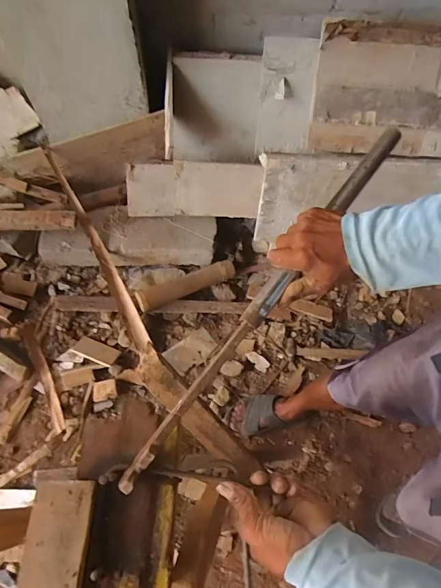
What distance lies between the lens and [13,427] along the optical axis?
1.191 metres

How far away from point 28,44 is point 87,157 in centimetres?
36.3

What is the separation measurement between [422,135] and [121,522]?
1.340m

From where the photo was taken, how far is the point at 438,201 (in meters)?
0.419

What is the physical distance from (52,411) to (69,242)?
0.542m

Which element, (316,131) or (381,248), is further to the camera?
(316,131)

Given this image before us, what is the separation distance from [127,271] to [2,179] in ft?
1.627

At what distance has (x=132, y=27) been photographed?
1052 mm

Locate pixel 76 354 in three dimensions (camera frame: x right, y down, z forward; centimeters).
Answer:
(-46.1, 19.4, 127.2)

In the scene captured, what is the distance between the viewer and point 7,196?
1.338 metres

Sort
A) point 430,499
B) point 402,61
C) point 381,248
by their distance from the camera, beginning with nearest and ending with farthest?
point 381,248 < point 430,499 < point 402,61

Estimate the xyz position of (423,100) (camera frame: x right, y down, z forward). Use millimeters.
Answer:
(622, -593, 1215)

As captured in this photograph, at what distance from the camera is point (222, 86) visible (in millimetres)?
1301

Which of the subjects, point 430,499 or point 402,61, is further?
point 402,61

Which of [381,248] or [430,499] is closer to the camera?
[381,248]

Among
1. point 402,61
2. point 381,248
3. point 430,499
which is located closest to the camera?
point 381,248

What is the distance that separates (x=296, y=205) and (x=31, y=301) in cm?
93.9

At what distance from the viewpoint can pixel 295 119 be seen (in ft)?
4.434

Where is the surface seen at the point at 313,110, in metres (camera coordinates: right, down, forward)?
(0.284, -0.560, 1.211)

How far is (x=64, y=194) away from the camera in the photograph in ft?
4.290

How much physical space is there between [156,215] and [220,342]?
1.586 feet

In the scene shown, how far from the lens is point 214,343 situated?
1.341 metres

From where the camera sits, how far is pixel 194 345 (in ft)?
4.355
